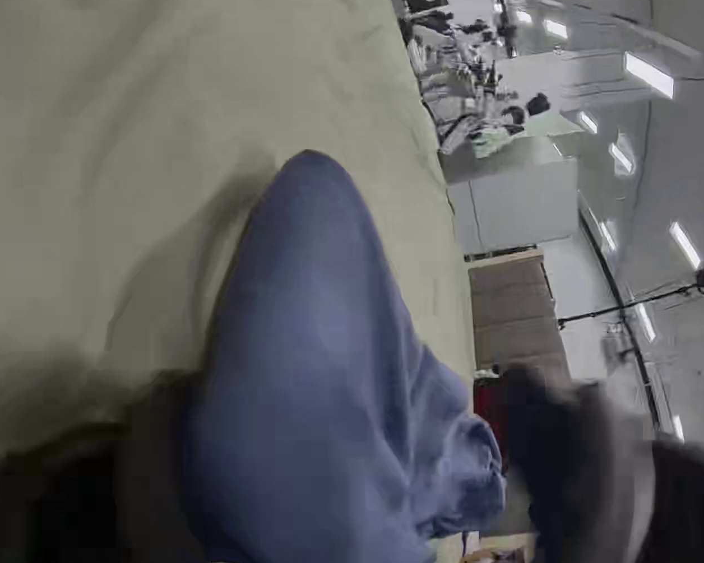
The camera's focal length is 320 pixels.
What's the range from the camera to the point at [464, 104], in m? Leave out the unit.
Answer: 2.839
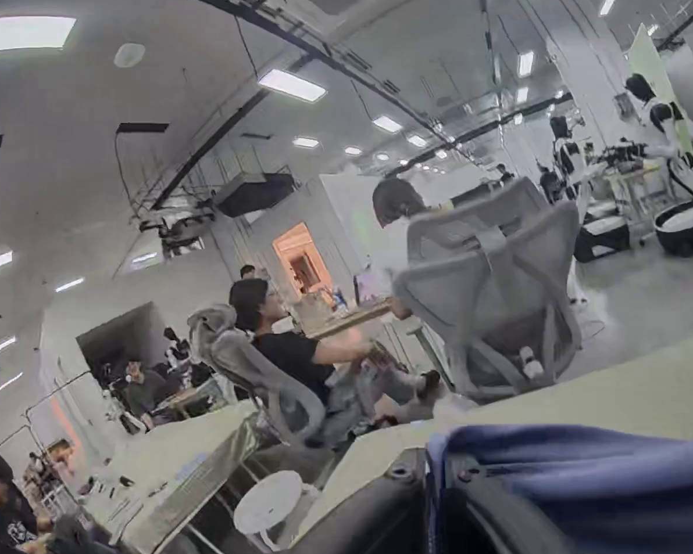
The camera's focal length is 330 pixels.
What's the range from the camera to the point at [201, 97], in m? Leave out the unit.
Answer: 5.018
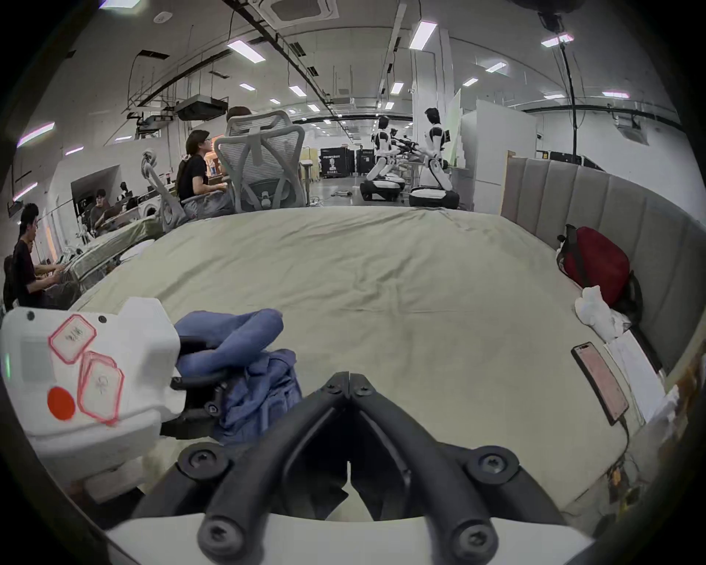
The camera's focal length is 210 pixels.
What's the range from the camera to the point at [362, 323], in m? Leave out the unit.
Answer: 0.311
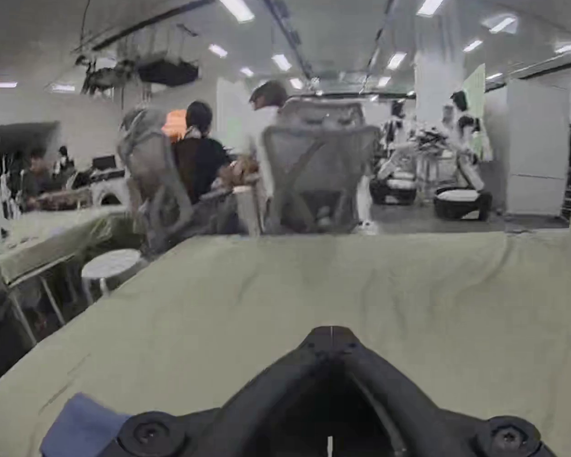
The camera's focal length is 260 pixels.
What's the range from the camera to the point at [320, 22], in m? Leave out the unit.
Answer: 5.369
